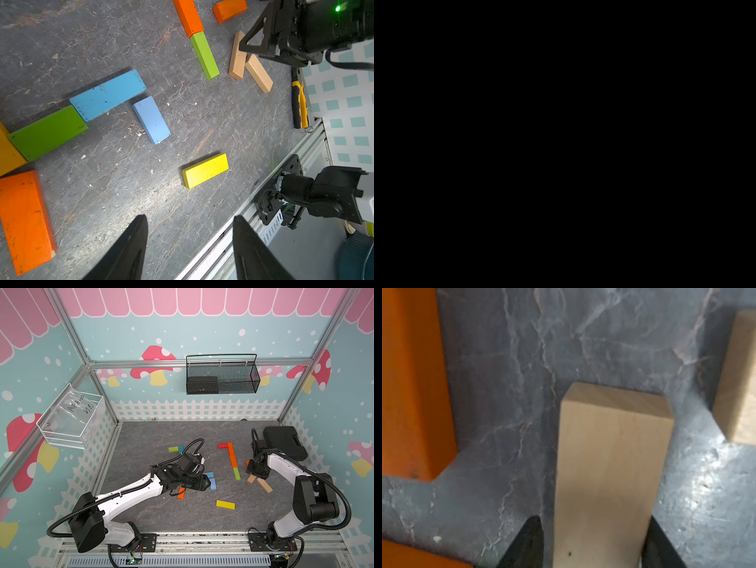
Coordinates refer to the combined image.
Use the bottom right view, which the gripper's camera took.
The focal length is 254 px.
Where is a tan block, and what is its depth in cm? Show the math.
Pixel: (613, 465)
Edges: (554, 499), (650, 514)
Size in pixels = √((650 - 554)² + (514 - 499)²) = 97 px
Real size ≈ 2.9 cm
Distance = focal length · real size / size in pixels = 254 · 2.9 / 97 = 7.6 cm
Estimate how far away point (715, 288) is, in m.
0.072
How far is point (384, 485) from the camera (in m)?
0.121
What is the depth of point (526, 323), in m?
0.083
